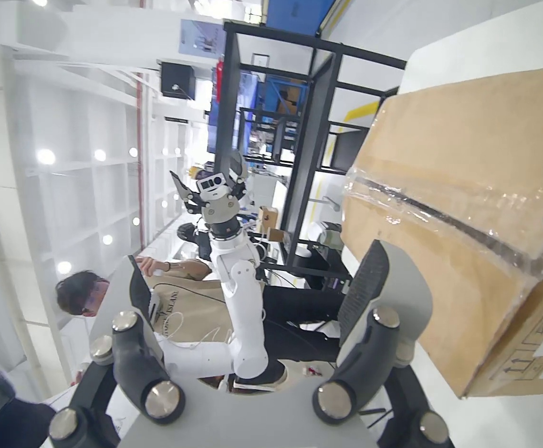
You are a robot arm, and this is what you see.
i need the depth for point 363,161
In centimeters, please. It's roughly 38.9 centimeters from the lens.
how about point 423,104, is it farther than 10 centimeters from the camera Yep.
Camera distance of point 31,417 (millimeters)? 299 millimeters or so.
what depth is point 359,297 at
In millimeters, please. It's about 86 millimeters away.
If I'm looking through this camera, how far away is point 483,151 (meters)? About 0.183 meters.
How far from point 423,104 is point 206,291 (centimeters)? About 97.9 centimeters.
